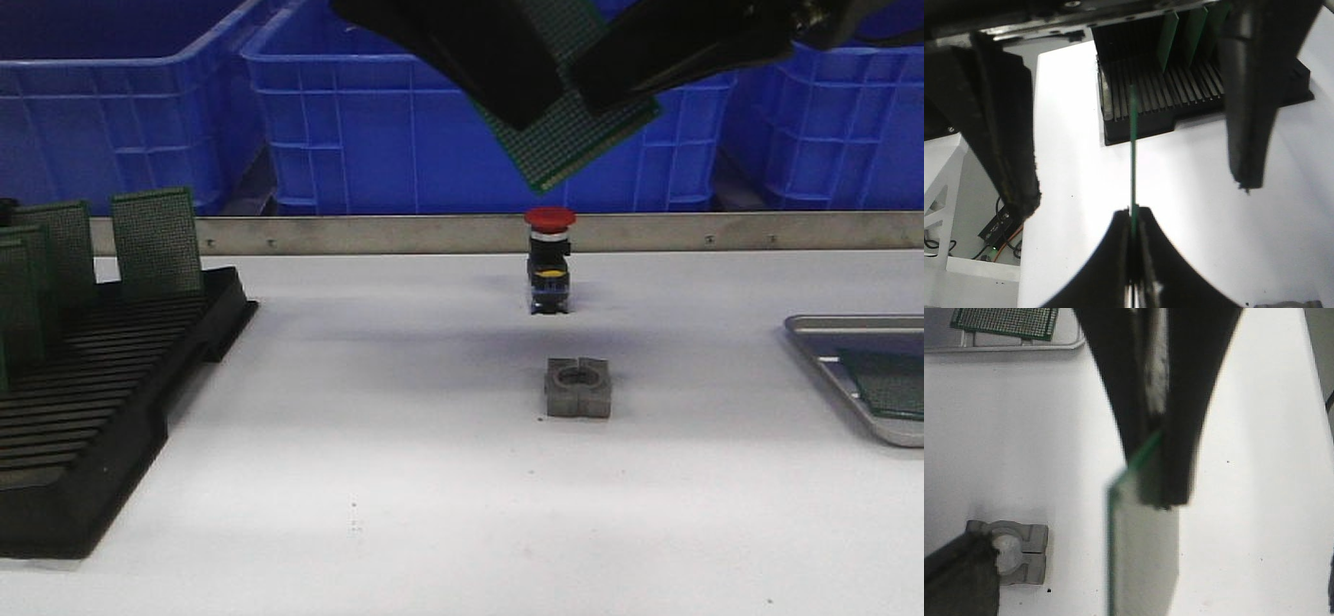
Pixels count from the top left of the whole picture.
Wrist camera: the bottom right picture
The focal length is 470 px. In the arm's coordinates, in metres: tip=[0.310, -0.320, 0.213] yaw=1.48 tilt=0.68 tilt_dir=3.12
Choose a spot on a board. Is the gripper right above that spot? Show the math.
Board: pixel (1139, 599)
Where the gripper would land: (1157, 589)
Offset right in the image ≈ -0.004 m
Offset up in the image ≈ -0.002 m
Image right, in the arm's axes = (cos(yaw), sin(yaw)) = (cos(1.48), sin(1.48)) = (0.091, 0.996)
Image up, in the arm's axes = (-sin(yaw), cos(yaw)) = (-0.996, 0.091)
Move = offset right × image right + offset up × image up = -0.004 × (0.091, 0.996) + (-0.002) × (-0.996, 0.091) = (0.002, -0.004) m
New position = tip + move = (0.310, -0.320) + (0.002, -0.004) = (0.312, -0.324) m
Length of the move = √(0.002² + (-0.004)²) = 0.004 m
Lined up (within 0.02 m)? 0.004 < 0.02, so yes
